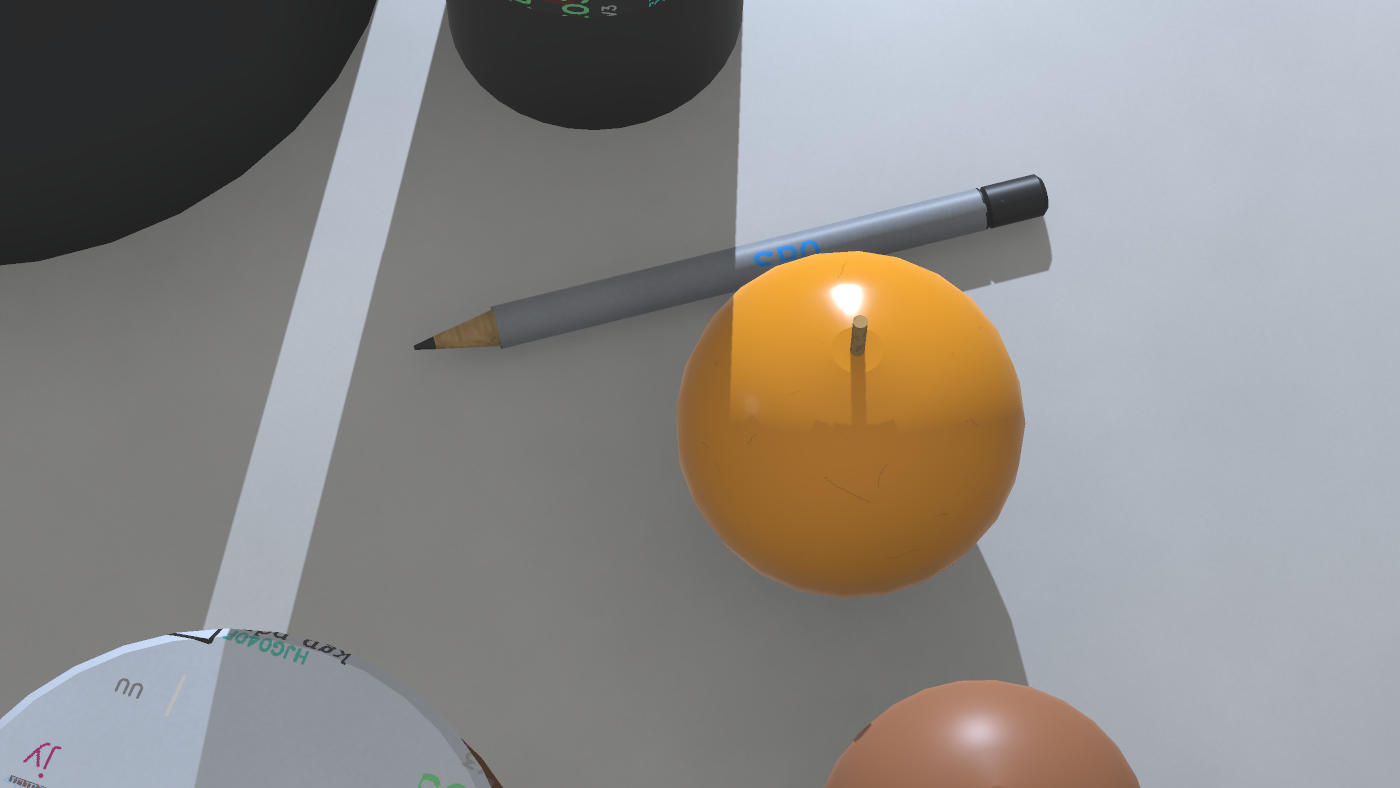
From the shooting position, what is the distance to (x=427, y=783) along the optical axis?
0.396 m

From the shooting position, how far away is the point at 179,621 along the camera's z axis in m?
0.557

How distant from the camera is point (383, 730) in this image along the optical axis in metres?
0.400

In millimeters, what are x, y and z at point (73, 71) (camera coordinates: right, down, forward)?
(-111, -57, 538)

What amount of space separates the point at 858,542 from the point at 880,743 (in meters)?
0.039

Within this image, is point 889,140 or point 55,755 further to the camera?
point 889,140

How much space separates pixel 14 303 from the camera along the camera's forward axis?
0.587 metres

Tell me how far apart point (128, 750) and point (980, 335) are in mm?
189

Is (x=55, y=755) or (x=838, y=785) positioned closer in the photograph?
(x=55, y=755)

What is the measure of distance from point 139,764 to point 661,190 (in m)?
0.229

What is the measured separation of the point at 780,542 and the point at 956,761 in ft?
0.188

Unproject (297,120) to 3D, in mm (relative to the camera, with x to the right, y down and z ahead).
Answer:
(-80, -54, 603)

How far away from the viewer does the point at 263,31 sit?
568 millimetres

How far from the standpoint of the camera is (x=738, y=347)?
52.5 centimetres

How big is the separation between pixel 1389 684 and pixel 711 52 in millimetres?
178

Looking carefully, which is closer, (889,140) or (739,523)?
(739,523)

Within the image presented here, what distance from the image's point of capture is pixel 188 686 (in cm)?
40.2

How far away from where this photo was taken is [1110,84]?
0.610 metres

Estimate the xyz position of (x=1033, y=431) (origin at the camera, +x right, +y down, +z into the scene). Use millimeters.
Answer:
(63, 7, 575)

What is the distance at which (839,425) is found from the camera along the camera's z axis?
1.686ft

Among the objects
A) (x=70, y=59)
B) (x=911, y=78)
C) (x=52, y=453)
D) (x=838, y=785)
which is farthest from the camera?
(x=911, y=78)

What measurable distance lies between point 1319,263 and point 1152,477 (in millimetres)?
58

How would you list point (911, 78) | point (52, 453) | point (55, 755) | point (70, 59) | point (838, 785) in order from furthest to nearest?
point (911, 78)
point (52, 453)
point (70, 59)
point (838, 785)
point (55, 755)
